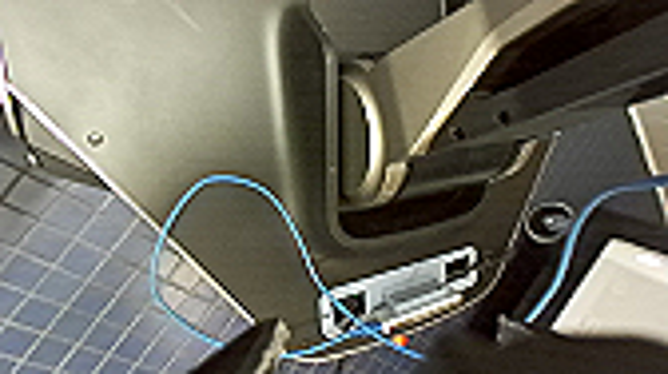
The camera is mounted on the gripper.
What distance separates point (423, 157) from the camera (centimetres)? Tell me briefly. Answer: 27.4 cm.
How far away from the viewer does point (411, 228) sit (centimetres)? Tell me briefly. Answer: Maybe 37.4 cm.
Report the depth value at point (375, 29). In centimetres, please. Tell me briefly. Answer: Looks like 37.8 cm.
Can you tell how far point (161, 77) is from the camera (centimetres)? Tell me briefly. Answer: Roughly 26.9 cm from the viewpoint.
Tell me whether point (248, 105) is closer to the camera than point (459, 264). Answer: Yes
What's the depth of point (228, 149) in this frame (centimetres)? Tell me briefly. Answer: Looks like 29.8 cm.
